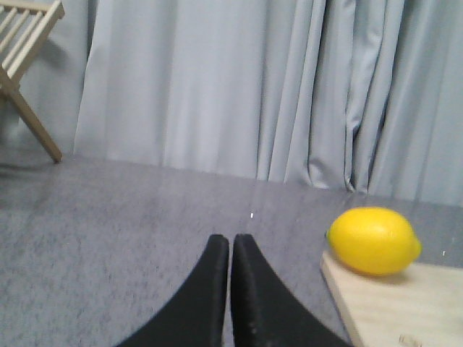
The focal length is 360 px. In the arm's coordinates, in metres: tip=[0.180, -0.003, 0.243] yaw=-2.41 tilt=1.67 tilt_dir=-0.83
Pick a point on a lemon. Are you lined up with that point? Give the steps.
Lemon: pixel (373, 238)
Where the gripper would land, going straight down: below the picture
Offset right in the picture ~ 0.158 m
Offset up in the picture ~ 0.216 m
Picture right, in the arm's axes = (cos(yaw), sin(yaw)) = (cos(-2.41), sin(-2.41)) = (-0.744, -0.668)
Picture up, in the arm's axes = (-sin(yaw), cos(yaw)) = (0.668, -0.744)
Move = offset right * picture right + offset up * picture up = 0.158 * (-0.744, -0.668) + 0.216 * (0.668, -0.744) = (0.027, -0.266) m
Target = tip + move = (0.180, -0.003) + (0.027, -0.266) = (0.207, -0.269) m
Length of the move = sqrt(0.027**2 + (-0.266)**2) = 0.267 m
Lined up (within 0.02 m)? 0.267 >= 0.02, so no
